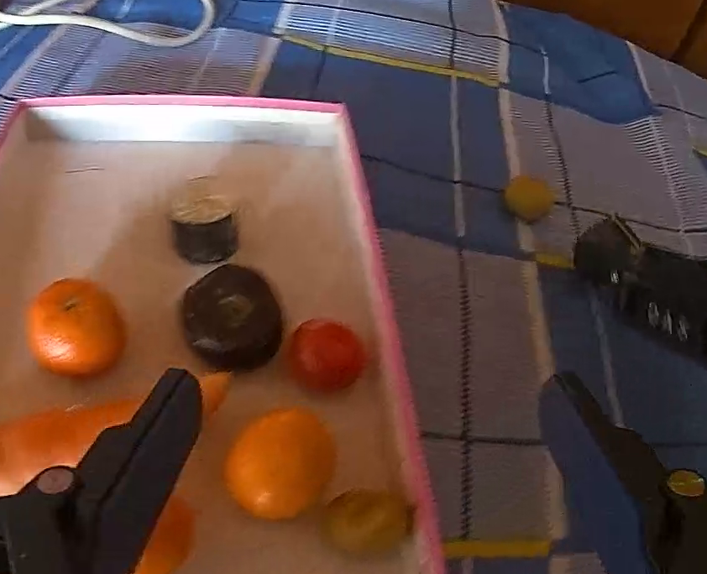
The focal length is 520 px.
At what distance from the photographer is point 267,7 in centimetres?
35.7

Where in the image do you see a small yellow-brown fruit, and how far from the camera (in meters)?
(368, 523), 0.162 meters

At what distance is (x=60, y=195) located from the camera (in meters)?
0.233

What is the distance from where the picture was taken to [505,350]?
234 millimetres

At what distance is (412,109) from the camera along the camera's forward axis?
324mm

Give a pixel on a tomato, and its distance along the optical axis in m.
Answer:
(326, 355), 0.194 m

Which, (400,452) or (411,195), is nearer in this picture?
(400,452)

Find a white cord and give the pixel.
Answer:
[98, 24]

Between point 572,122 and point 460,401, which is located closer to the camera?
point 460,401

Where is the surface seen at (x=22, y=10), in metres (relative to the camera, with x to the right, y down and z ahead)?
(-0.287, -0.226, 0.326)

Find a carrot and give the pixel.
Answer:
(55, 439)

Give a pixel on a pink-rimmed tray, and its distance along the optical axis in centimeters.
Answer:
(366,238), 22.3 centimeters

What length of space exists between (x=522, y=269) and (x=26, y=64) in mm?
356

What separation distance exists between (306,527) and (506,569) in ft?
0.261

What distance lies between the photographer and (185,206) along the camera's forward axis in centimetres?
21.7

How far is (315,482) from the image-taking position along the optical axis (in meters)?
0.164

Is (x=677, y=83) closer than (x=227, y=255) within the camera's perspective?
No

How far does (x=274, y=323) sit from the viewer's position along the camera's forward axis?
19.8 cm

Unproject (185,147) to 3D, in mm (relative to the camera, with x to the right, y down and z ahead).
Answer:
(-92, -75, 265)

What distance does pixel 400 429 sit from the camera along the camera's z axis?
0.593ft

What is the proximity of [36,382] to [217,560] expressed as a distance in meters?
0.101

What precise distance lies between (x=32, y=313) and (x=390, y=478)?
5.84 inches
